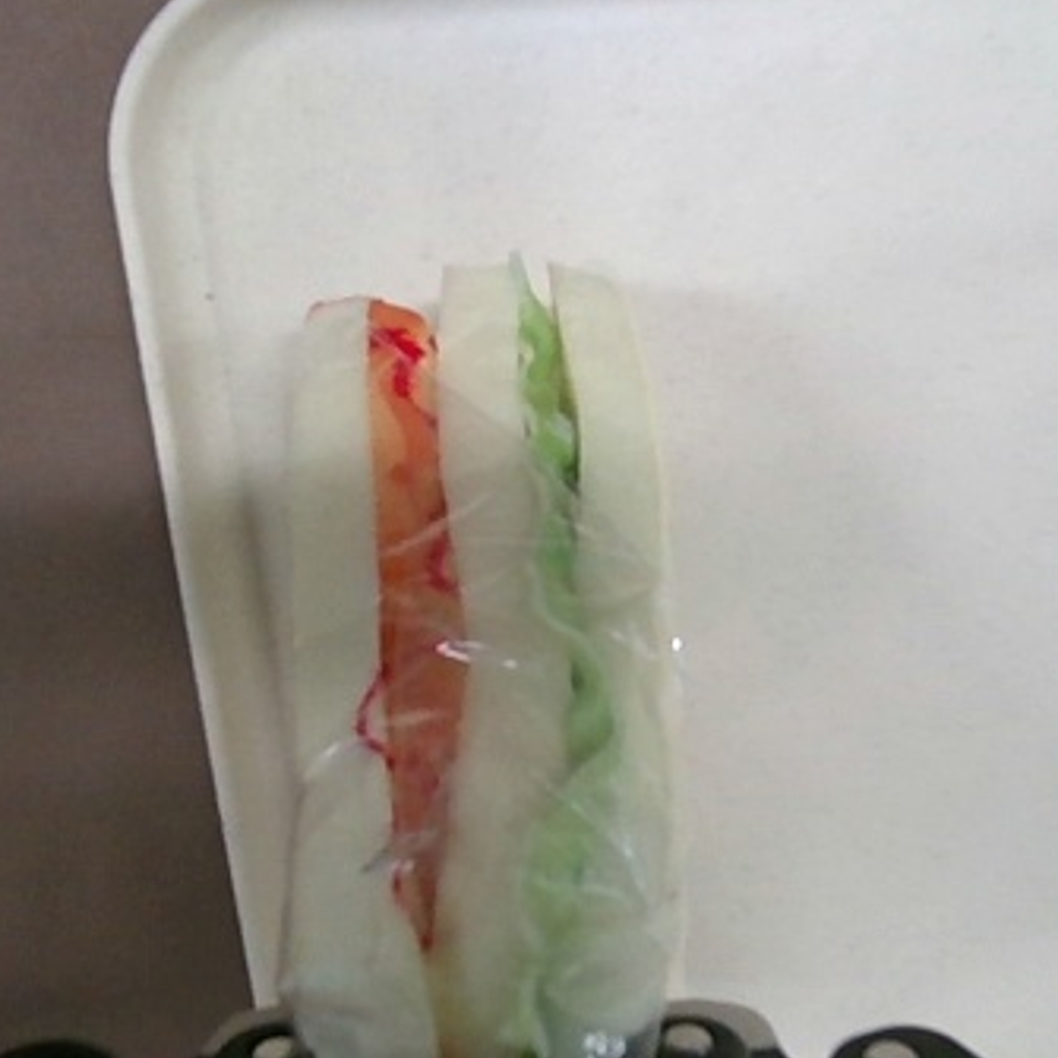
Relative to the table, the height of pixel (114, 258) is 0.0 cm.
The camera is 22.6 cm above the table.
